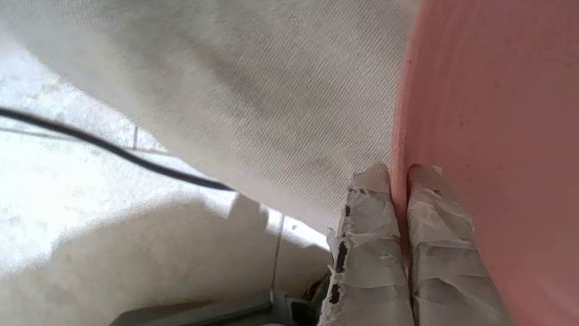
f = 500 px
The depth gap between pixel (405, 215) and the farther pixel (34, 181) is 0.48 metres.
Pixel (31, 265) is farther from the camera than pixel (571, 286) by 0.46 metres.
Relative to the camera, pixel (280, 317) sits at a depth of 0.41 metres.
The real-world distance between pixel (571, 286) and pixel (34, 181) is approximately 0.59 metres.
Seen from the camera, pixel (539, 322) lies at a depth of 0.16 metres.
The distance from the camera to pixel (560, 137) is 0.15 metres.
